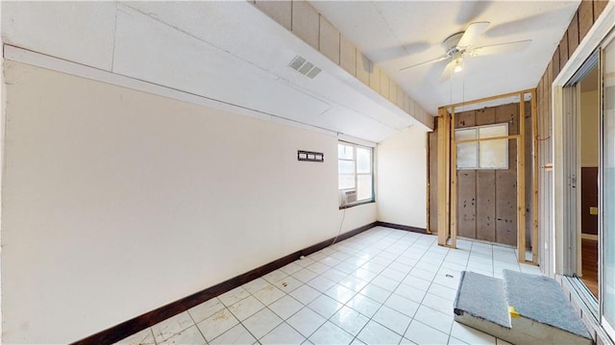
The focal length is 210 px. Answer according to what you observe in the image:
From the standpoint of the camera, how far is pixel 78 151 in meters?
1.67

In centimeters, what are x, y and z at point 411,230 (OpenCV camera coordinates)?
(245, 136, 503)

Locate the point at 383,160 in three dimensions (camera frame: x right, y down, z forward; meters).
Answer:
(1.94, -0.29, 5.43)

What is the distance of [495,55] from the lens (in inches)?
93.4

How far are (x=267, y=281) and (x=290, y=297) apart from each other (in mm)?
493

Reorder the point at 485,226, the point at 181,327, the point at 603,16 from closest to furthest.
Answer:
1. the point at 603,16
2. the point at 181,327
3. the point at 485,226

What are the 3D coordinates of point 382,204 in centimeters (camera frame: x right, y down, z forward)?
(193, 81, 547)

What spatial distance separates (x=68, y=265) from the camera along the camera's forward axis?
164 centimetres

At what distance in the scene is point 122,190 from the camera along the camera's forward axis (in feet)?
6.13

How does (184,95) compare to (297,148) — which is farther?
(297,148)

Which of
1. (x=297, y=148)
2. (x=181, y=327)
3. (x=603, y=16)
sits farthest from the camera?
(x=297, y=148)

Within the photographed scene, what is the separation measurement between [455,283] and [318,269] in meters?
1.76

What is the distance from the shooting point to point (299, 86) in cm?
262

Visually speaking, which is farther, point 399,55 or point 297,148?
point 297,148

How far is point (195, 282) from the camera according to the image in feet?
7.59

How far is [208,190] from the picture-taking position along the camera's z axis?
2.44 m

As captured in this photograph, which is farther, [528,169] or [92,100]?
[528,169]

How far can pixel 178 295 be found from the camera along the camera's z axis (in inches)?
86.0

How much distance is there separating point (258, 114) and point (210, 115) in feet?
2.11

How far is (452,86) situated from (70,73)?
431 centimetres

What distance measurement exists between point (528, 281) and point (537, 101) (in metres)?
2.60

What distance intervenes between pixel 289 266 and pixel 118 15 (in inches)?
126

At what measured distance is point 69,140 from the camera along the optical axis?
64.5 inches
